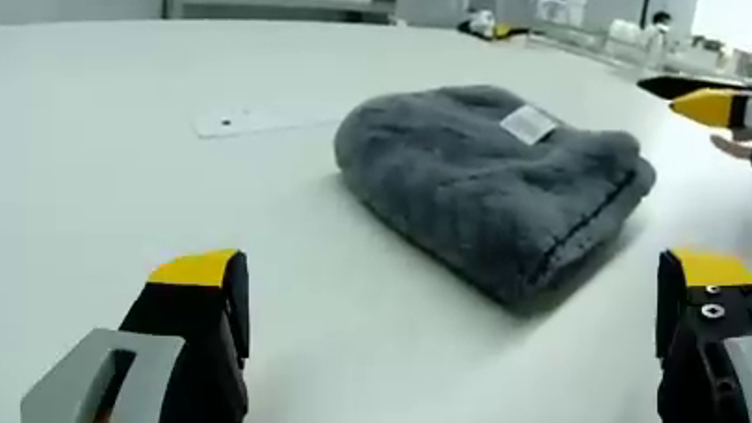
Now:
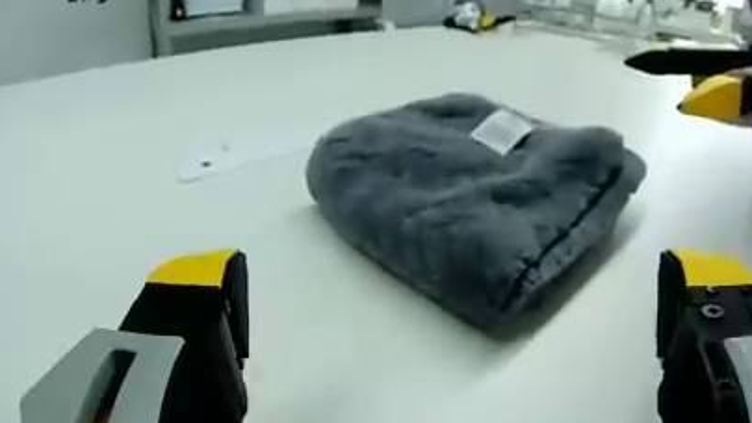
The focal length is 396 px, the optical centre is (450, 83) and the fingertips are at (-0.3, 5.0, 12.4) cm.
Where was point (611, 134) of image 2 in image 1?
[630, 139]
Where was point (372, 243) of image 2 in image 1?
[401, 213]
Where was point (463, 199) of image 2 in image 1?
[495, 176]
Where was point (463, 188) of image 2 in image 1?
[493, 168]
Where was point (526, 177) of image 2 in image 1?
[554, 164]
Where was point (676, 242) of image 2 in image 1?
[676, 246]
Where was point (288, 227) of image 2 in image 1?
[309, 195]
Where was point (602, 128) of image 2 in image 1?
[622, 132]
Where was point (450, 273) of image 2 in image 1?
[481, 243]
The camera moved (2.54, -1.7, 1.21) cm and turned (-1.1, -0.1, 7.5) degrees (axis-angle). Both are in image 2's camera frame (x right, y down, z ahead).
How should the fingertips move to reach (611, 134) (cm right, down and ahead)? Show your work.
Same point in image 1: (630, 139)
Lens distortion: significant, but it mostly cancels in the depth
Corrected for the turn = (630, 139) rotated by (1.1, 0.1, -7.5) degrees = (636, 107)
Disparity in y = 107 − 134 = -27 px
Pixels from centre = 107 − 83 = 24 px
Depth = (focal length × move down − pixels from centre × move ahead) ÷ disparity = (396 × (-1.7) − 24 × 1.21) ÷ (-27) = (-673.2 − 29.04) ÷ (-27) = -702.24 ÷ (-27) = 26.0 cm
Right of the camera ≈ 11.4 cm
Down from the camera ≈ 3.6 cm
From the fingertips = (right, down, depth) − fingertips = (11.4, 3.6, 26.0) − (-0.3, 5.0, 12.4) = (11.7, -1.4, 13.6) cm
Would closing now pinch that exact spot? no
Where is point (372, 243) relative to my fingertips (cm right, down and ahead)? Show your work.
Same point in image 1: (401, 213)
Lens distortion: too large to triangulate
Estimated depth ≈ 20.5 cm
Right of the camera ≈ -4.4 cm
Down from the camera ≈ 9.0 cm
From the fingertips = (right, down, depth) − fingertips = (-4.4, 9.0, 20.5) − (-0.3, 5.0, 12.4) = (-4.1, 4.0, 8.1) cm
Would closing now pinch that exact spot? no
